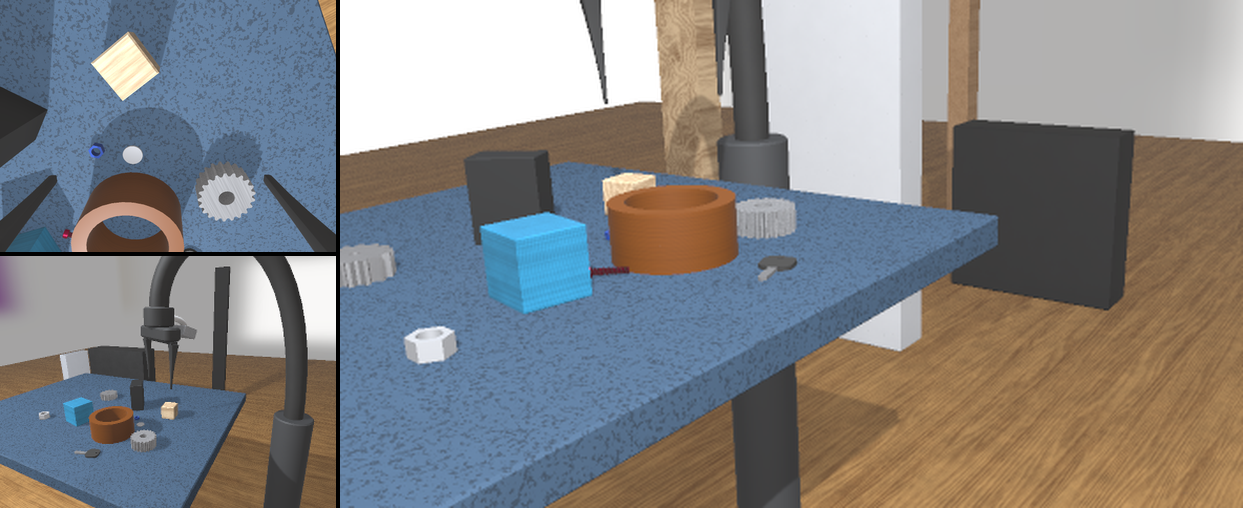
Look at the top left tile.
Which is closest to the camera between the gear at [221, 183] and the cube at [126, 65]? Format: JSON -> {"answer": "cube"}
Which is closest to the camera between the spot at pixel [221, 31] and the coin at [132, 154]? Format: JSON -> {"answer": "spot at pixel [221, 31]"}
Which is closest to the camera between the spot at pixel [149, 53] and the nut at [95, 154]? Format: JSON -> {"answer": "spot at pixel [149, 53]"}
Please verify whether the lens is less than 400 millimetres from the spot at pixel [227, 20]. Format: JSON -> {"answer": true}
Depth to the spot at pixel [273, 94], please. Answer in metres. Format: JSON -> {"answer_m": 0.222}
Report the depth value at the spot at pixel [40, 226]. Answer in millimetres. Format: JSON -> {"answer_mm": 273}
